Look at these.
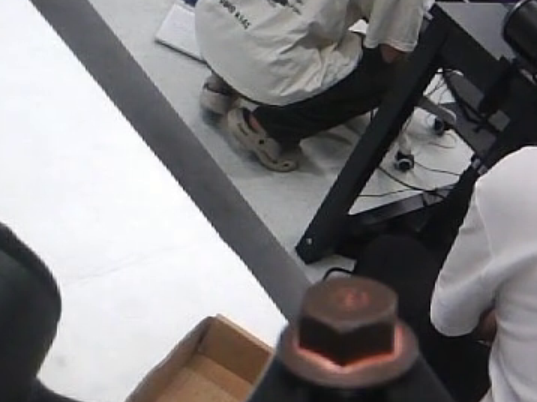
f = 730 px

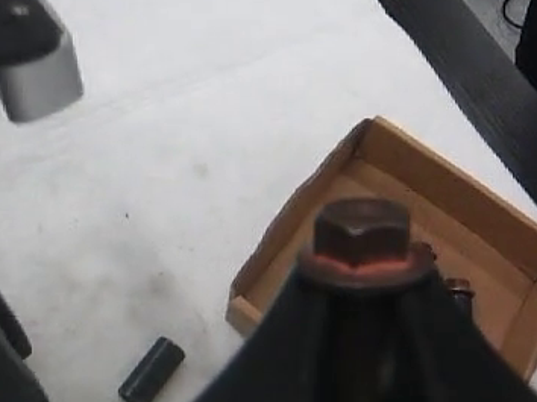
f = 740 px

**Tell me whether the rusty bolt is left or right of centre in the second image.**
right

